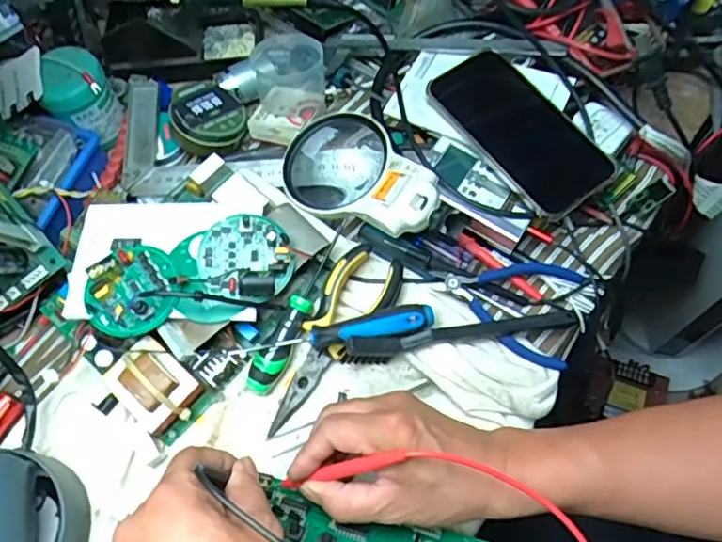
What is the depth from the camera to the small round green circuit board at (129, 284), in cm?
44.6
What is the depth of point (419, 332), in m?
0.43
